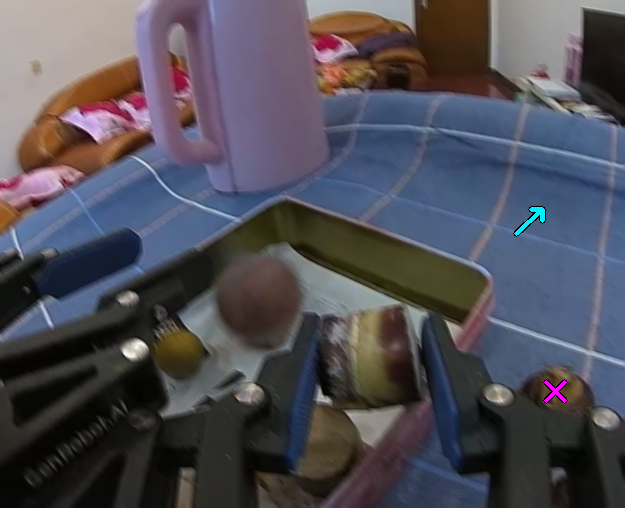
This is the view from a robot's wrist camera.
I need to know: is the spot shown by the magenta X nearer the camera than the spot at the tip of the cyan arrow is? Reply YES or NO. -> YES
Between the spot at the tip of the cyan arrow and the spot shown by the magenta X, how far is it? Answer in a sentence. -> A string stretched from the spot shown by the magenta X to the spot at the tip of the cyan arrow would measure 17.3 cm.
